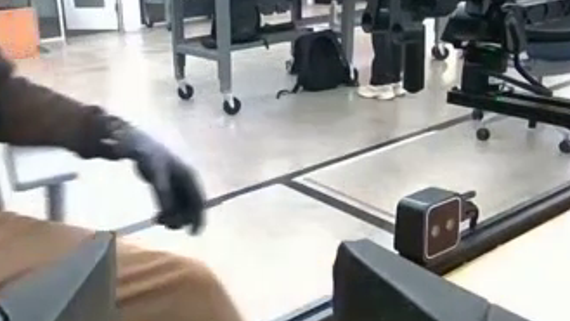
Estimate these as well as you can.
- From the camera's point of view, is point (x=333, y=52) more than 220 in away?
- No.
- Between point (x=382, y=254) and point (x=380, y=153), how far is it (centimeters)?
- 311.8 cm.
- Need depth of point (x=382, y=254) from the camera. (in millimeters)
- 96 mm.
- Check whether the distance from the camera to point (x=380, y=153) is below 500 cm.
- Yes.
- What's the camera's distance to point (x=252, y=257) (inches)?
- 84.2 in.
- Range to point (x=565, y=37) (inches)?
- 123.9 in.
